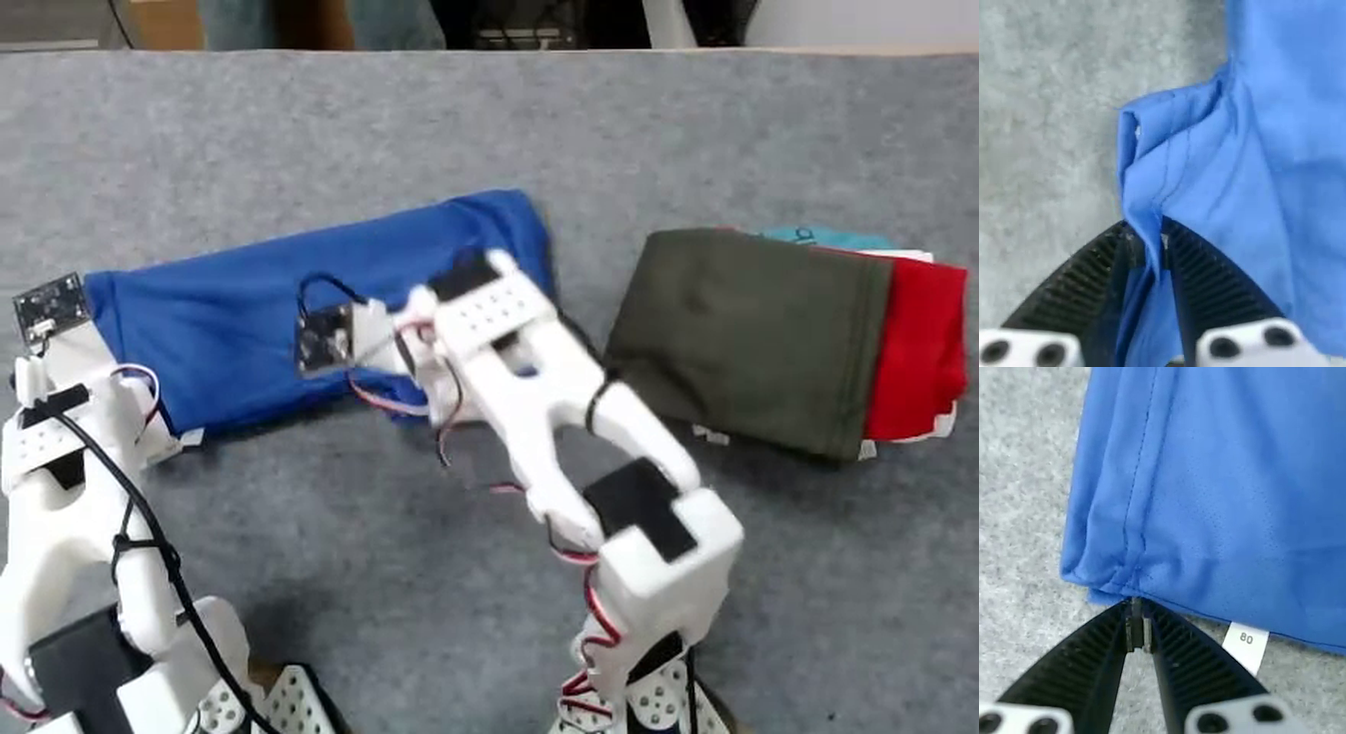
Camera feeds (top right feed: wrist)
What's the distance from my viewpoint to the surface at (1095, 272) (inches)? 4.0 inches
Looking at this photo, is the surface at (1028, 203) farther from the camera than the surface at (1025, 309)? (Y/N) Y
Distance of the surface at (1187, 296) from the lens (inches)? 3.7 inches
